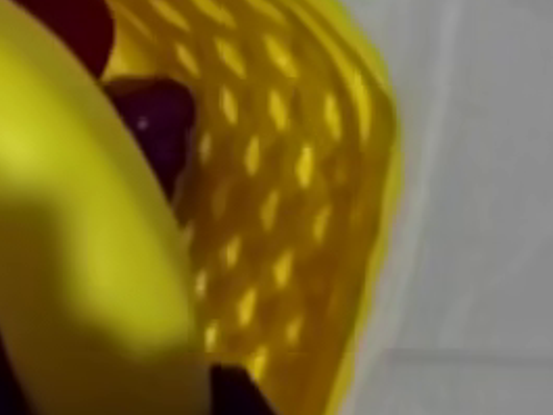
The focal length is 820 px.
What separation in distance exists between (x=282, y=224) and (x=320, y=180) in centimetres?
1.9

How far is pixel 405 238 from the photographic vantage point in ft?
1.082

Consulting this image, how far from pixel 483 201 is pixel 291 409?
0.162 m

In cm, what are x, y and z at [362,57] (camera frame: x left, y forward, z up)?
(-2.1, 18.9, 3.5)

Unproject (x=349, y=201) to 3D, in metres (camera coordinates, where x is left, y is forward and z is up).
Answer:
(-0.019, 0.215, 0.002)

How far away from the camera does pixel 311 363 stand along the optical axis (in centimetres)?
21.8

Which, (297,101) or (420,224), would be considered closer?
(297,101)

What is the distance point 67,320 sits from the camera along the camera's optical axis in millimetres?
104

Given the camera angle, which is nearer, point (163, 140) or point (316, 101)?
point (316, 101)

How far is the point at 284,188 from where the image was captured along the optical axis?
0.775ft

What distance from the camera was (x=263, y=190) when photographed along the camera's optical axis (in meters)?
0.242

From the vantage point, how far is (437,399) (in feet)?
1.166

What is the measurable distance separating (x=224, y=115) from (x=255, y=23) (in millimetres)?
45

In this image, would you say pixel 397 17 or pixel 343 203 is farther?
pixel 397 17

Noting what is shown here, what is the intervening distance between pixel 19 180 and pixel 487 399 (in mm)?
315

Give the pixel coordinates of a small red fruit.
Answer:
(57, 3)

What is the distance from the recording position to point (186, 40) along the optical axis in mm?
244

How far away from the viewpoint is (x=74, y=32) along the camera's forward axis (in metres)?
0.215
